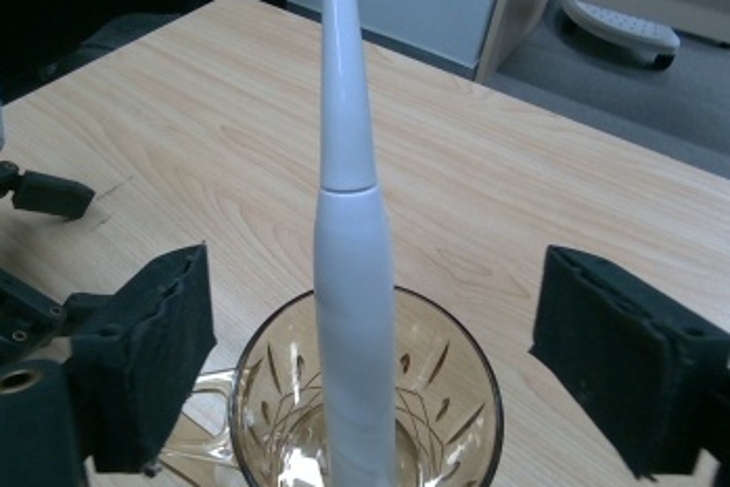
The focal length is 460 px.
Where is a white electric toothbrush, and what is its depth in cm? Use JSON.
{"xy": [354, 251], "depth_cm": 12.2}
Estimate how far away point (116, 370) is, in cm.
6.2
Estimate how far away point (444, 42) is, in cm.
134.1
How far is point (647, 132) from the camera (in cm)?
124.8
